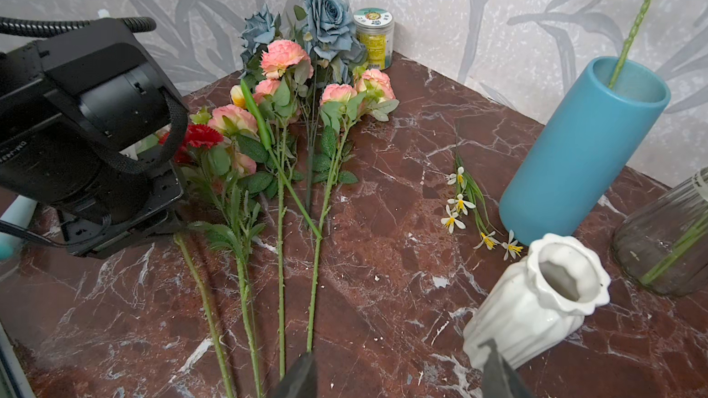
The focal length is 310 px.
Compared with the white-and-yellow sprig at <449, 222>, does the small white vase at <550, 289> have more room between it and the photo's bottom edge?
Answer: No
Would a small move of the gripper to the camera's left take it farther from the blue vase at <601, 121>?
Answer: Yes
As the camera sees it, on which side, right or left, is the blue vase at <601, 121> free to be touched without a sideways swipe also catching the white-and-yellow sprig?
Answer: Right
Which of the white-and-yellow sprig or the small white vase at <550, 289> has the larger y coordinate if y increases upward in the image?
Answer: The white-and-yellow sprig
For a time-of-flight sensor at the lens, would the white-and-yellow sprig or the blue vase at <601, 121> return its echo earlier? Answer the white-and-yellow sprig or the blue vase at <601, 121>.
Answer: The blue vase
